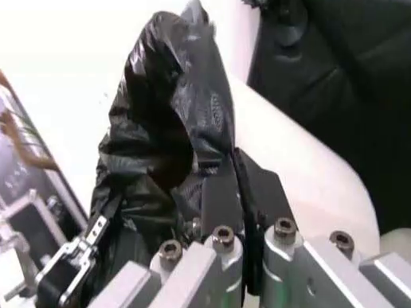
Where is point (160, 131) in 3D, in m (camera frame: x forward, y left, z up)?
(0.321, 0.056, 0.021)

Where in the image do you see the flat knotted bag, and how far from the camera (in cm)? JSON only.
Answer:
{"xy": [352, 75], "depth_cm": 36.9}

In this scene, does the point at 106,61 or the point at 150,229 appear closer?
the point at 150,229

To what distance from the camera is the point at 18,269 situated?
27.9 centimetres

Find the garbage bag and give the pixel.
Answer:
[171, 131]

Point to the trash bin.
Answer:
(298,169)

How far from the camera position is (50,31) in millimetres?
645

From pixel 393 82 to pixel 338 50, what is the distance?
0.077 m

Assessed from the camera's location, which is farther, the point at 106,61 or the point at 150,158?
the point at 106,61

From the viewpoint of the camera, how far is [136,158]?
0.332 metres

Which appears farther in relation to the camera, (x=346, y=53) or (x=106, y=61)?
(x=106, y=61)

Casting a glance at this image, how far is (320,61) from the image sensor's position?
0.387 meters

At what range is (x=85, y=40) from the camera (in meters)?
0.607

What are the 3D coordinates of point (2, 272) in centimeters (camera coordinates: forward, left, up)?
(27.5, 21.9, -9.6)

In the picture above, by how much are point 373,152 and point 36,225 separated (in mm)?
1275

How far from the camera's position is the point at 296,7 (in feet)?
1.231

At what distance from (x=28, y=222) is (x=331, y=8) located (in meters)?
1.272

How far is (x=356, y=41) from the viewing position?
13.42 inches

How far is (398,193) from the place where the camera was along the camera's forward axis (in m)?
0.385

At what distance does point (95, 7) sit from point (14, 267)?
437mm
